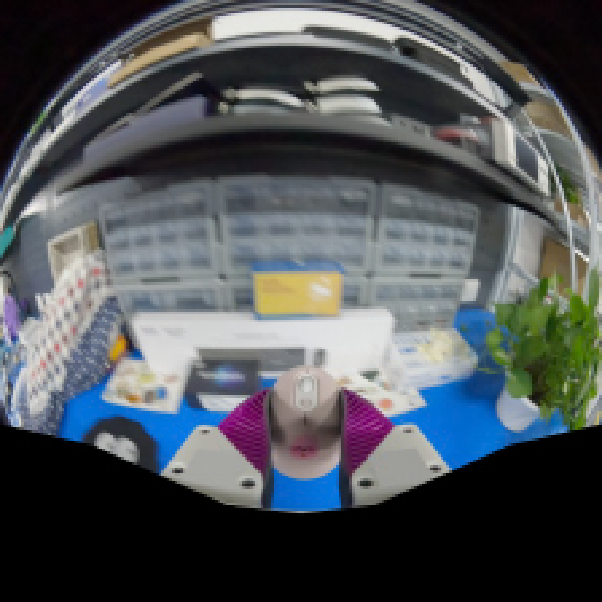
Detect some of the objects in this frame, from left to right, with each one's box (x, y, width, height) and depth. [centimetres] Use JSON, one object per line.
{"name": "clear plastic organizer box", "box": [102, 183, 116, 99], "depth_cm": 39.1}
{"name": "sticker sheet", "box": [102, 357, 86, 57], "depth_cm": 41.4}
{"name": "clear plastic organizer box", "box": [116, 280, 110, 34], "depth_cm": 45.1}
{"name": "long white box", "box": [132, 309, 263, 62], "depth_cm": 45.3}
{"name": "clear plastic organizer box", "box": [218, 177, 158, 97], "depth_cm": 39.9}
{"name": "clear plastic organizer box", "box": [223, 277, 145, 35], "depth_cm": 45.6}
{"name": "yellow and blue box", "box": [253, 261, 91, 56], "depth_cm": 39.1}
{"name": "sticker sheet", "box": [333, 371, 92, 46], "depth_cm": 45.2}
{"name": "clear plastic organizer box", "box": [368, 277, 97, 54], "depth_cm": 51.7}
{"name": "clear plastic organizer box", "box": [374, 185, 107, 89], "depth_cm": 43.4}

